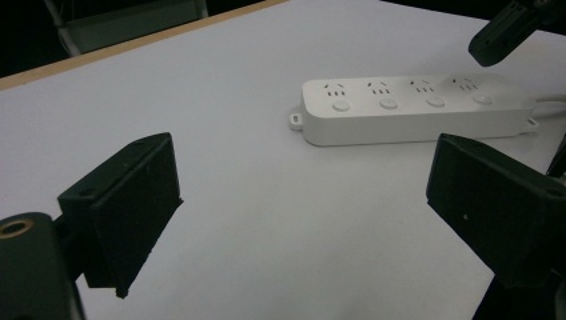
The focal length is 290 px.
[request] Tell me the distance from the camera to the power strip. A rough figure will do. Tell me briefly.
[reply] It's about 0.25 metres away.
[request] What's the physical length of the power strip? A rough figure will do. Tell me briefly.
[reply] Around 0.20 metres, longest side.
